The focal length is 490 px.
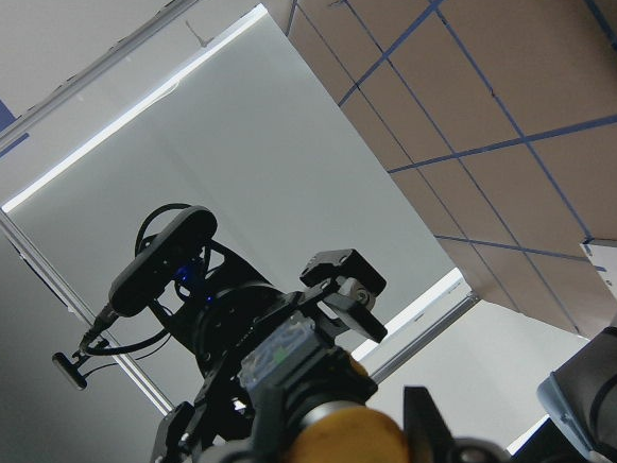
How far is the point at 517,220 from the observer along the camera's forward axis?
940 mm

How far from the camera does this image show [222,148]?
89.09 inches

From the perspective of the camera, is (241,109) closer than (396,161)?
No

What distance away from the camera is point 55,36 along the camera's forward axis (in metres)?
2.123

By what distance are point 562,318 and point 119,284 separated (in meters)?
0.991

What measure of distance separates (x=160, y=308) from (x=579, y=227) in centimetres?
67.3

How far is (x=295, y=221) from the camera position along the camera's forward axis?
2337mm

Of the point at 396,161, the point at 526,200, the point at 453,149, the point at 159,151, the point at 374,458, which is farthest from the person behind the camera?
the point at 159,151

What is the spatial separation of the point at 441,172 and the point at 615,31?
0.610m

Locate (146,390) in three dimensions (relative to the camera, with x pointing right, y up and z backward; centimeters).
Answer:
(-49.6, -48.5, -149.3)

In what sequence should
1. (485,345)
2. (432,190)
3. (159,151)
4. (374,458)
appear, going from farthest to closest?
(485,345) > (159,151) > (432,190) > (374,458)

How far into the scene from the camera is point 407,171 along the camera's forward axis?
1.268 m

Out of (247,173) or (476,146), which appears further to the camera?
(247,173)

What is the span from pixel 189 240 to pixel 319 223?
6.519ft

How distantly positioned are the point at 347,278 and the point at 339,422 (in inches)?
7.52

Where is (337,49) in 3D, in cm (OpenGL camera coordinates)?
(6.5, 41.1, -112.1)

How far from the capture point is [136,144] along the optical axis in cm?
221.1

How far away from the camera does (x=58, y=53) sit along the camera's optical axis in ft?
7.000

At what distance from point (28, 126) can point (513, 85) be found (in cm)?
125.8

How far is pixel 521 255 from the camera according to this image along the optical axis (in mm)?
1019

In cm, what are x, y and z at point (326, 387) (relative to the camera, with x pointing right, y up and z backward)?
(0.7, -5.8, -18.3)

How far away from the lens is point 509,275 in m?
1.154
